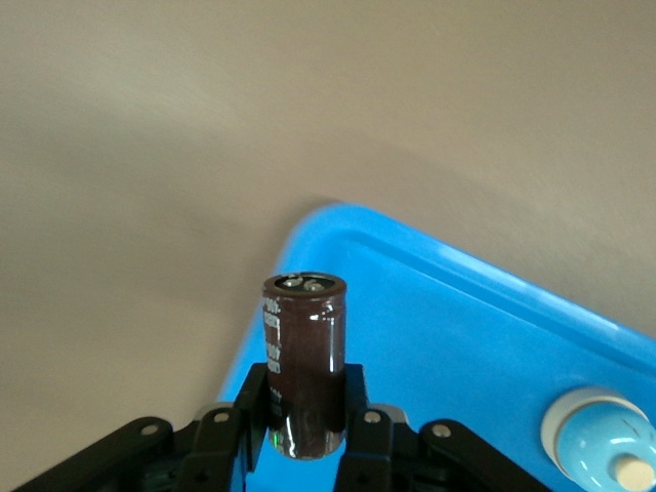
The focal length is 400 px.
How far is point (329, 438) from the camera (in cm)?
13.8
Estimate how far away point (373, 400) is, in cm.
27.0
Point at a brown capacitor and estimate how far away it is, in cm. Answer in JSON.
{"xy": [303, 310], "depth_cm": 12.6}
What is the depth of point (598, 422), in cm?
23.6
